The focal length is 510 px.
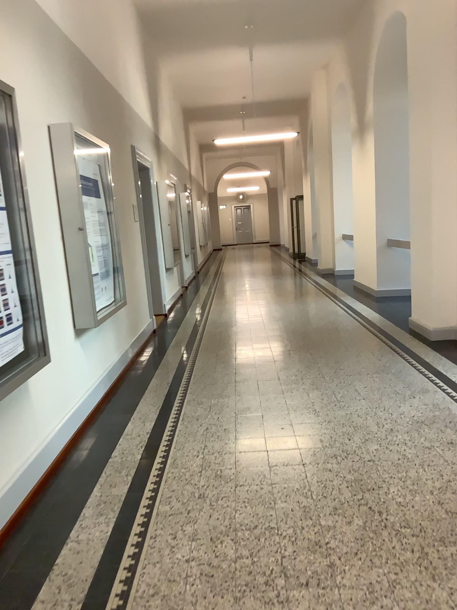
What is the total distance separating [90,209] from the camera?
418cm

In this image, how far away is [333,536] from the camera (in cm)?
229

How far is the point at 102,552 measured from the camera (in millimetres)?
2293

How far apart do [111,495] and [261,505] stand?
0.83 metres

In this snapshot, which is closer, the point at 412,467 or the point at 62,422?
the point at 412,467

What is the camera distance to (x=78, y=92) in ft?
14.4

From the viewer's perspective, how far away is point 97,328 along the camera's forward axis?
4.33 meters

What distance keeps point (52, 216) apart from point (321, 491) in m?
2.45

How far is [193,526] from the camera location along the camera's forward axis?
8.02ft

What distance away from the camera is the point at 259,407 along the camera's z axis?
3.91m

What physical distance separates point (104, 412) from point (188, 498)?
1.59 meters

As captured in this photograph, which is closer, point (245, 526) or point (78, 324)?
point (245, 526)

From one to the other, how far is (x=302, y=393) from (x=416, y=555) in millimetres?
2062

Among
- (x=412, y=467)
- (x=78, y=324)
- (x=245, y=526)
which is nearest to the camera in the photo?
(x=245, y=526)

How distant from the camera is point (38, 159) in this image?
11.0 ft

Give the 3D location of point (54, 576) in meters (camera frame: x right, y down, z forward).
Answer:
(-0.74, 1.16, 2.16)

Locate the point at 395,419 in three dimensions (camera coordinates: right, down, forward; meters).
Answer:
(1.15, 0.80, 3.51)

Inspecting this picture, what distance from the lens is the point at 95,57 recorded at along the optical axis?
489 cm

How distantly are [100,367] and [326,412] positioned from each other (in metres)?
1.95

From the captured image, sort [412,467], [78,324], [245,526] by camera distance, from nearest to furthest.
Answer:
[245,526]
[412,467]
[78,324]

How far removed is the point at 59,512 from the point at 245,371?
2437 millimetres

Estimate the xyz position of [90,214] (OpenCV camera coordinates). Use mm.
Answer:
(-1141, -728, 4172)
